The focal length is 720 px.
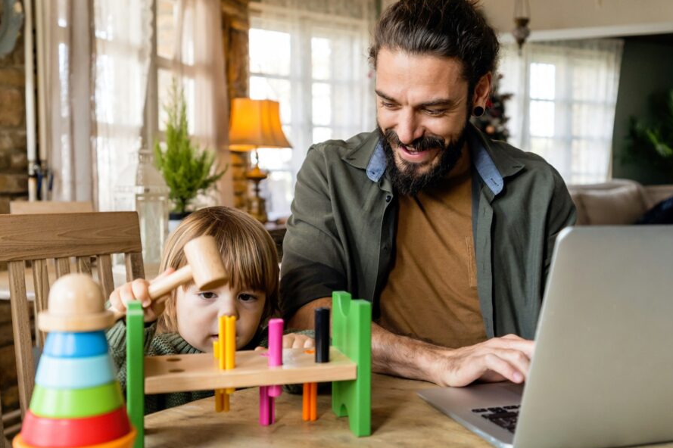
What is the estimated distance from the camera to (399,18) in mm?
1485

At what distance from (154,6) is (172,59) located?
0.40 m

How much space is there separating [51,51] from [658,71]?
5.57m

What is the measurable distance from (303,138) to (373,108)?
2.73 feet

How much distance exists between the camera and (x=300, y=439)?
806 mm

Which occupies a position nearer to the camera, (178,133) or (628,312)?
(628,312)

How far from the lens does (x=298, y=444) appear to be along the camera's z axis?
0.79 metres

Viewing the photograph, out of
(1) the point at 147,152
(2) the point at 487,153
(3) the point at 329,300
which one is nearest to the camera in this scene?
(3) the point at 329,300

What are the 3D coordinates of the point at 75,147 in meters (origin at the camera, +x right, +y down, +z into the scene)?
(-1.17, -0.34, 3.18)

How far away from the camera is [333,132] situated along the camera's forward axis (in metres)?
6.10

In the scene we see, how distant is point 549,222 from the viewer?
5.06ft

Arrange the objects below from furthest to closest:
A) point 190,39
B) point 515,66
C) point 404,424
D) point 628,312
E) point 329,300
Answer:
1. point 515,66
2. point 190,39
3. point 329,300
4. point 404,424
5. point 628,312

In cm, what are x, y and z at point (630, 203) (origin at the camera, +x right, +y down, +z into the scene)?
(226, -15, 552)

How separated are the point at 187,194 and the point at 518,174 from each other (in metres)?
1.68

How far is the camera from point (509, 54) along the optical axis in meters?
6.41

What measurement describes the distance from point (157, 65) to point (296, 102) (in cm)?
172

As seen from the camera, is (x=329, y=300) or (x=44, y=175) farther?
(x=44, y=175)

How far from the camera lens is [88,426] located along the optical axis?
521mm

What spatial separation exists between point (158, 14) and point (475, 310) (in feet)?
11.5

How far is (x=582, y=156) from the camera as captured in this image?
264 inches

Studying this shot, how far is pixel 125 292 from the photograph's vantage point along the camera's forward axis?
32.4 inches

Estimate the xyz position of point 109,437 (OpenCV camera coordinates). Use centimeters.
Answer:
(-17, 16, 53)

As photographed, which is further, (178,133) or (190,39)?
(190,39)
